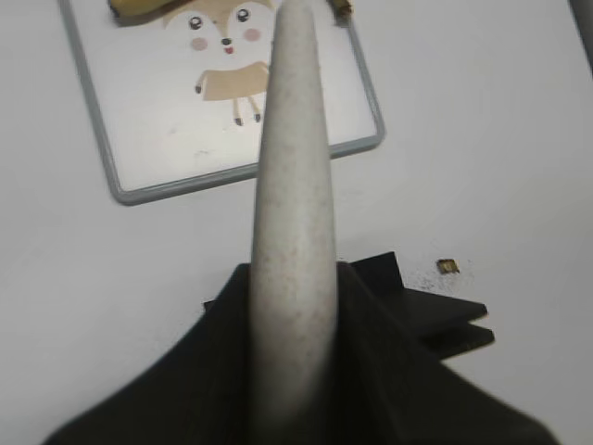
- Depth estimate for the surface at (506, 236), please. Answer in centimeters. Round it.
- Approximately 40 cm.
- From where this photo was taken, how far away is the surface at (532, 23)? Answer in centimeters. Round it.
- 42 cm, roughly.
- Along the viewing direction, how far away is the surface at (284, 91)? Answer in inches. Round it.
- The camera is 4 in from the surface at (284, 91).
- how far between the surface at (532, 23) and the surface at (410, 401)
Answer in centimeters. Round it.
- Close to 45 cm.
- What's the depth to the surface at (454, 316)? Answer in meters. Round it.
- Its depth is about 0.25 m.
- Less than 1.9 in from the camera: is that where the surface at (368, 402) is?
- no
